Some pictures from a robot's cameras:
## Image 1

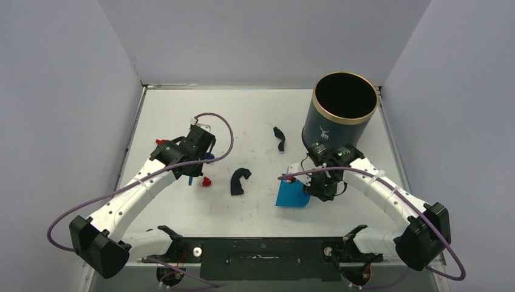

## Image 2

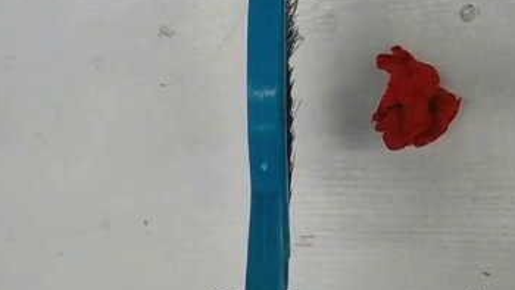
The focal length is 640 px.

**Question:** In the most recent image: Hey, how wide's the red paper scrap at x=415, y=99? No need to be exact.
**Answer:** Maybe 33 millimetres.

